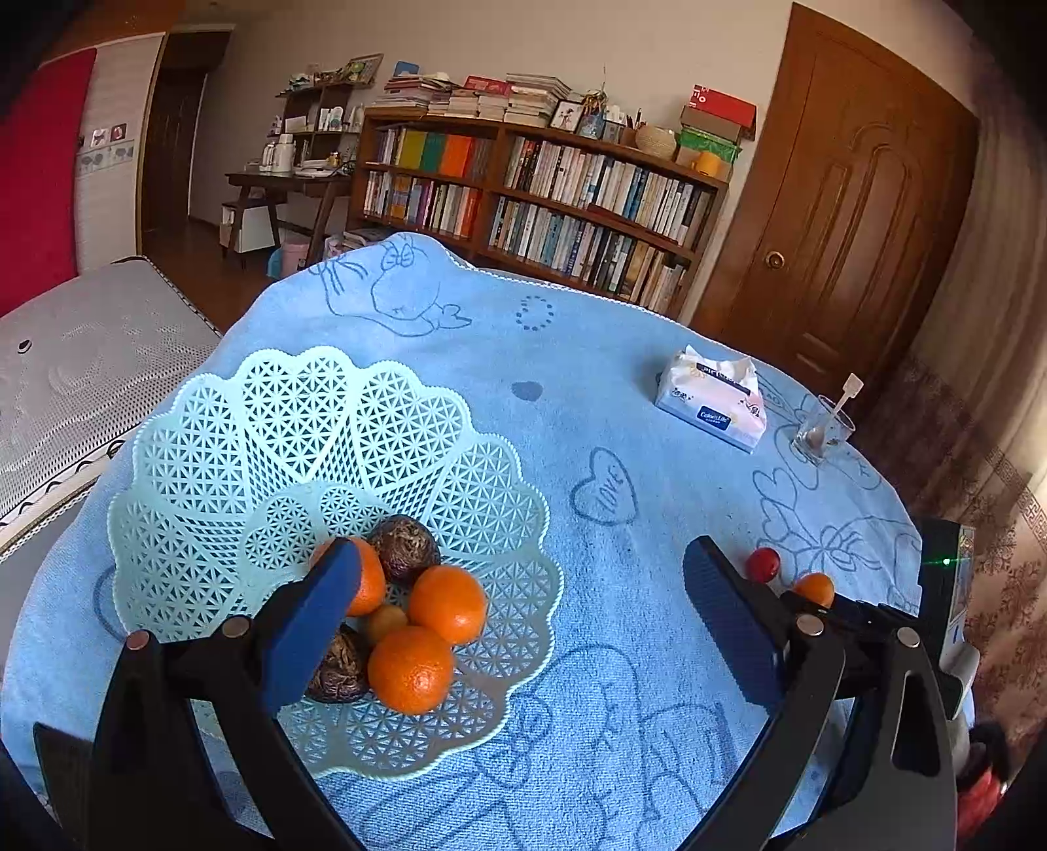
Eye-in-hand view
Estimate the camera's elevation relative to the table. It's 20.6 cm up.
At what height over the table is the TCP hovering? The tips are 9.9 cm up.
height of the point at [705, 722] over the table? Its height is 0.0 cm.
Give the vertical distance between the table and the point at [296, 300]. It's 5.2 cm up.
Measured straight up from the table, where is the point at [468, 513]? It's 2.0 cm up.
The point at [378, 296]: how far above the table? Its height is 3.9 cm.
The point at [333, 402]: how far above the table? It's 5.2 cm up.
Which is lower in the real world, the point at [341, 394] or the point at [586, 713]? The point at [586, 713] is lower.
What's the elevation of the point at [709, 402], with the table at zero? It's 3.1 cm up.
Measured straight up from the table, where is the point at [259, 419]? It's 5.4 cm up.
